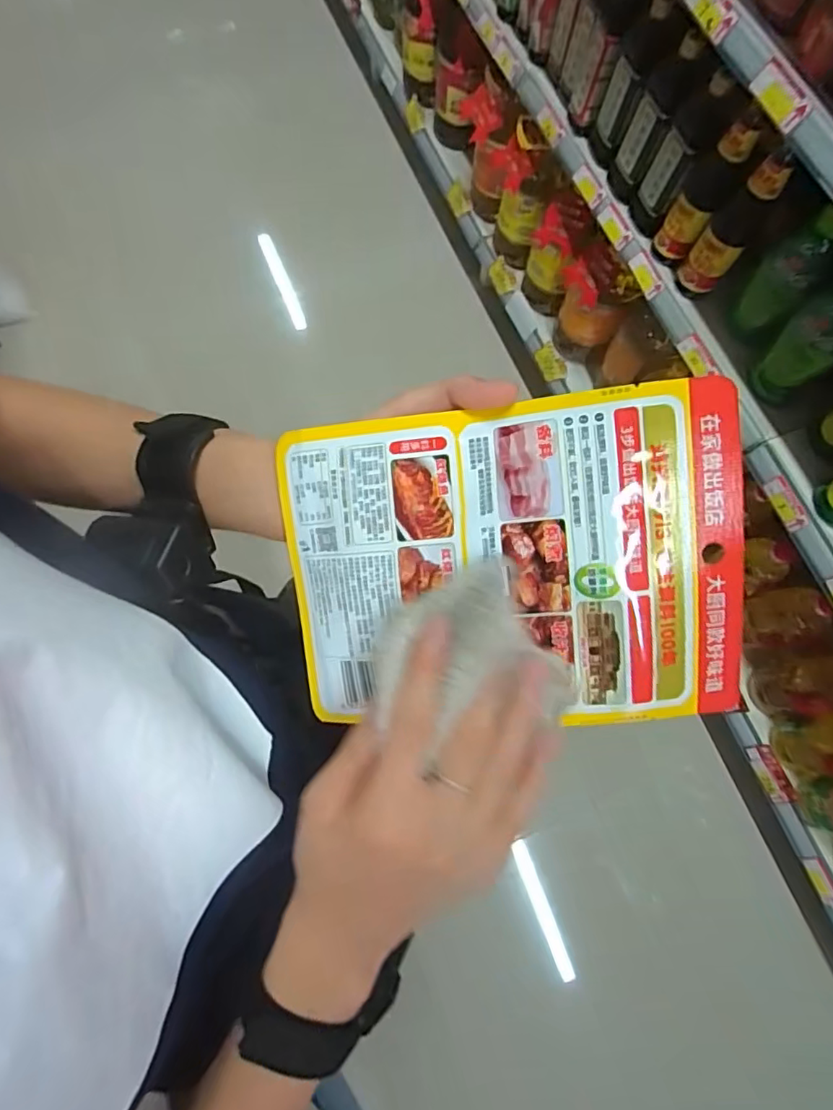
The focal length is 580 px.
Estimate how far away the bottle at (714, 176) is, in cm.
97.2
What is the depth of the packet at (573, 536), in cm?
26.5
